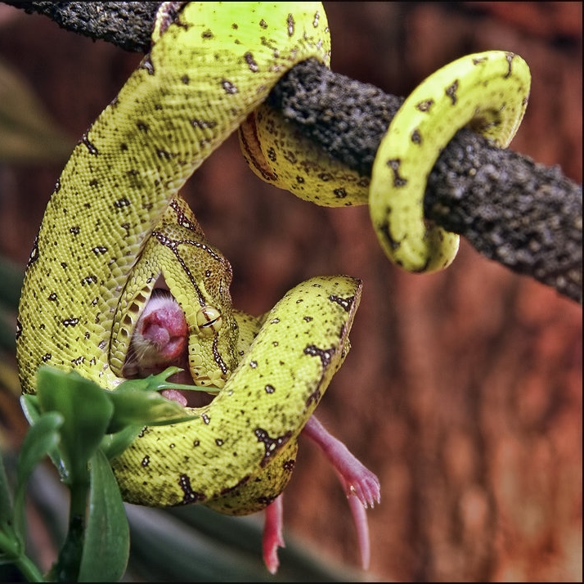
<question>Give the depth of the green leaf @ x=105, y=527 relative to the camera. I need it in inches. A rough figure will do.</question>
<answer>Depth: 8 in.</answer>
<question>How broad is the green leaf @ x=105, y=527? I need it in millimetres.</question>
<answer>8 mm wide.</answer>
